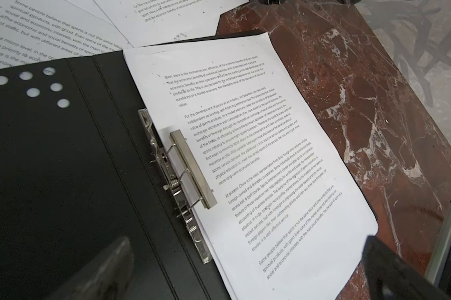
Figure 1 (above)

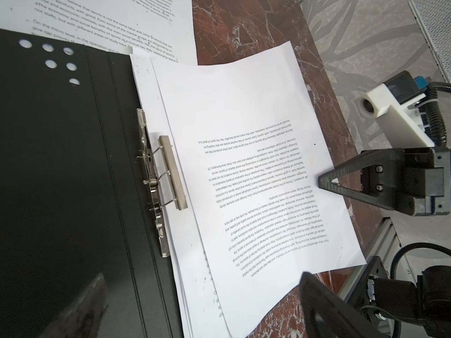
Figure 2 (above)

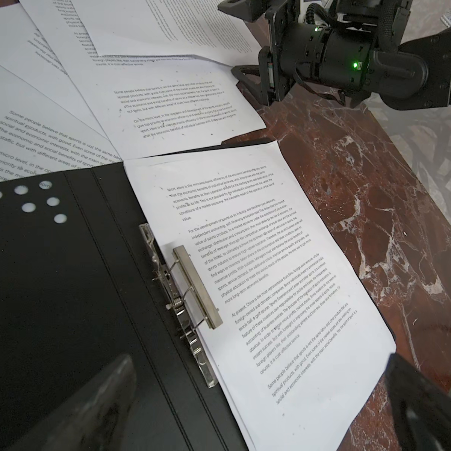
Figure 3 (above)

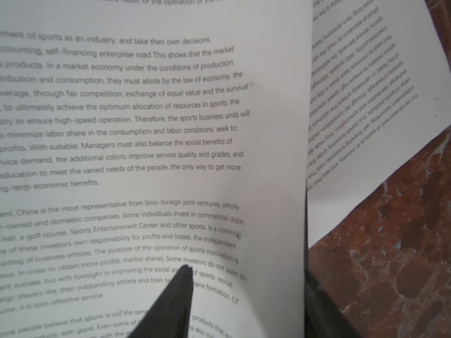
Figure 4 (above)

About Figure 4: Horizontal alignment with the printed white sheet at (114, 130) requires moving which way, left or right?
Looks like left.
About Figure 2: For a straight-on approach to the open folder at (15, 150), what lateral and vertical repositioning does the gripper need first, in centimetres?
Slide 13.4 cm to the left and 3.8 cm up.
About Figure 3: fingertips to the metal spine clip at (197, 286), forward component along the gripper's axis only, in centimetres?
Around 9.8 cm forward.
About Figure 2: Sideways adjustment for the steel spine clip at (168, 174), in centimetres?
It's 3.0 cm to the left.
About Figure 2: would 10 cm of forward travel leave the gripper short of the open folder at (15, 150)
no
